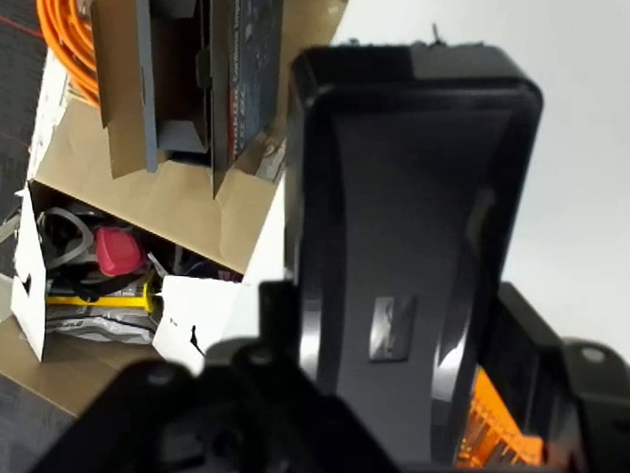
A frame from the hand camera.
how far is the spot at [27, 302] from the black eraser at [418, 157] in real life Approximately 120.5 centimeters.
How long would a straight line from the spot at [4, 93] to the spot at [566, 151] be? Approximately 159.4 centimeters.
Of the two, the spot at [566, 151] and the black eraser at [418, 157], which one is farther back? The spot at [566, 151].
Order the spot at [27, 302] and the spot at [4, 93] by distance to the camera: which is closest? The spot at [27, 302].
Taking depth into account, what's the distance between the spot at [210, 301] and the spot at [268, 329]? Approximately 107.9 centimeters.
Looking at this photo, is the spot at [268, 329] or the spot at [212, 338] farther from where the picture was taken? The spot at [212, 338].
